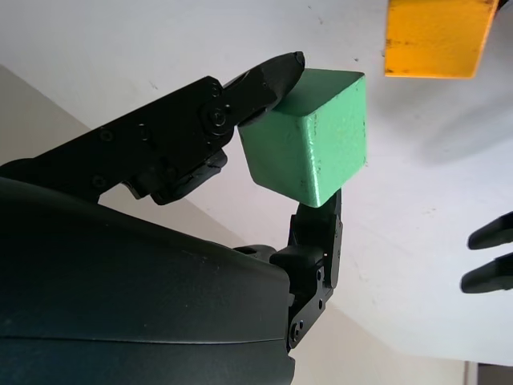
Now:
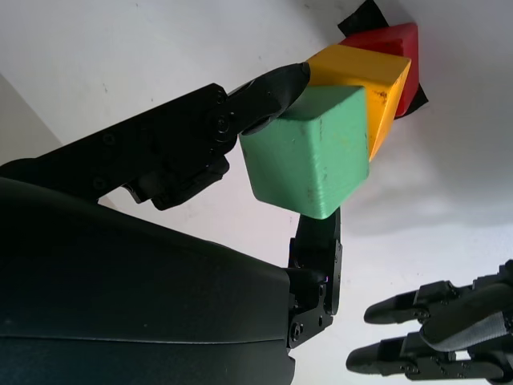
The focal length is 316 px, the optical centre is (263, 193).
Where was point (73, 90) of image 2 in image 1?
[122, 97]
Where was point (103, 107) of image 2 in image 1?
hidden
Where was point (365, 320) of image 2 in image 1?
[469, 247]
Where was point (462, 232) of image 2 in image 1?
out of view
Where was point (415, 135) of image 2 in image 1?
[497, 46]
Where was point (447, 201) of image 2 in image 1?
out of view
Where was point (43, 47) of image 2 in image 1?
[86, 64]
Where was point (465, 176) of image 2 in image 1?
out of view
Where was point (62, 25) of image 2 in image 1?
[101, 36]
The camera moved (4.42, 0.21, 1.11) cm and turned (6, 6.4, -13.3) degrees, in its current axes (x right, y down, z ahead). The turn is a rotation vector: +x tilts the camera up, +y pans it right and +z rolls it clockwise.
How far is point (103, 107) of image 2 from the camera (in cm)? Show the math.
Match in image 1: hidden, so can't triangulate
Estimated depth: about 44.9 cm
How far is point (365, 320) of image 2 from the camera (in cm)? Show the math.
Match in image 1: (469, 247)
Lens distortion: small
Corrected for the turn = (469, 247) rotated by (-6, -6.4, 13.3) degrees = (407, 318)
Disparity in x = 407 - 365 = 42 px
Pixels from centre = 407 - 263 = 144 px
Depth = (focal length * move right - pixels from centre * move ahead) / disparity = (316 * 4.42 - 144 * 1.11) / 42 = (1396.72 - 159.84) / 42 = 1236.88 / 42 = 29.4 cm
